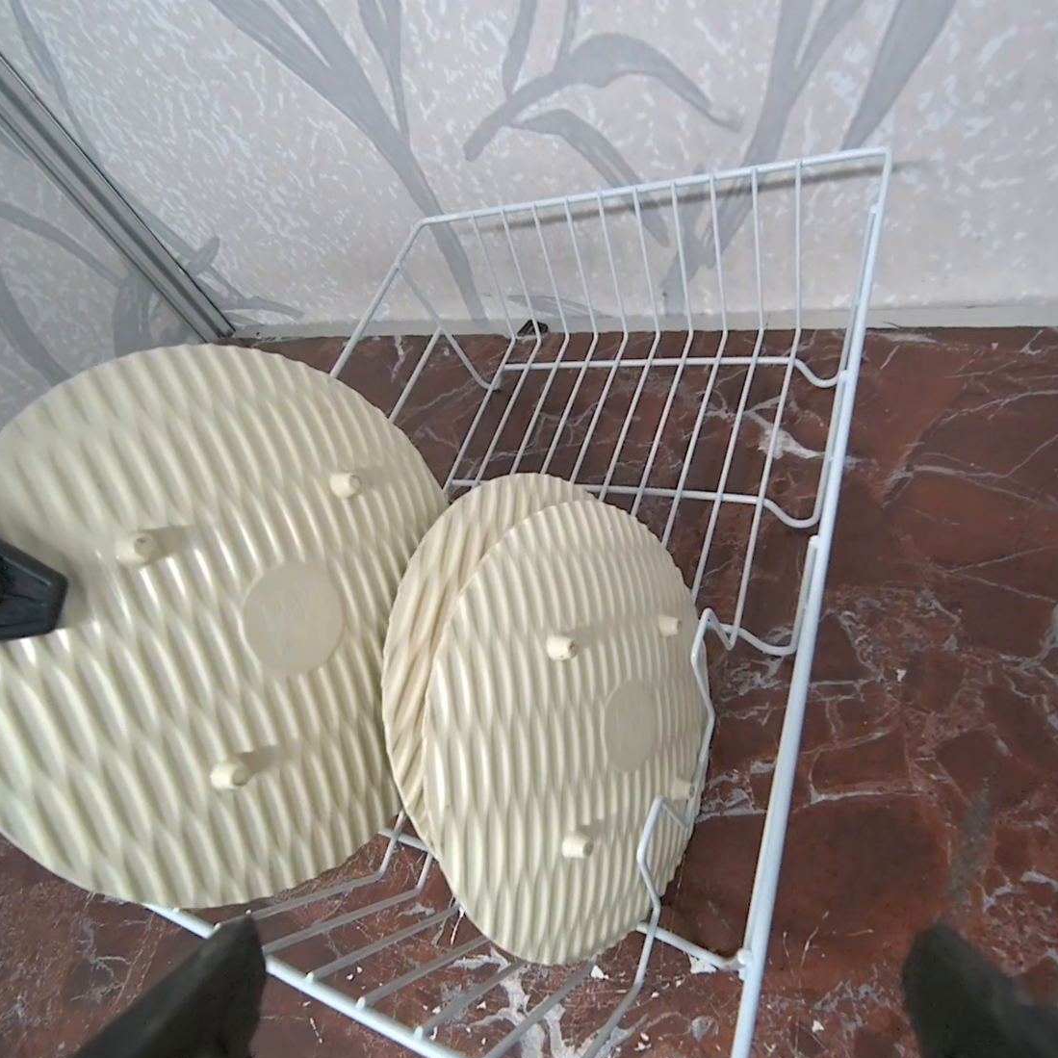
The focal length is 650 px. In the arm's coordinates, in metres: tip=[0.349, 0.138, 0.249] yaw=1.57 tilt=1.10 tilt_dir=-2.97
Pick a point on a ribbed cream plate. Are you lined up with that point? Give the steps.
Ribbed cream plate: at (165, 739)
Where the gripper would land if lowered straight down: (760, 1027)
Gap right in the image ≈ -0.141 m
Gap up in the image ≈ 0.060 m
Image right, in the arm's axes = (cos(yaw), sin(yaw)) = (cos(1.57), sin(1.57)) = (0.001, 1.000)
Image up, in the arm's axes = (-sin(yaw), cos(yaw)) = (-1.000, 0.001)
Move = gap right · image right + gap up · image up = -0.141 · (0.001, 1.000) + 0.060 · (-1.000, 0.001) = (-0.060, -0.141) m
Target = tip + move = (0.349, 0.138) + (-0.060, -0.141) = (0.289, -0.003) m
Length of the move = √((-0.060)² + (-0.141)²) = 0.153 m
Lined up (within 0.02 m)? 0.153 ≥ 0.02, so no
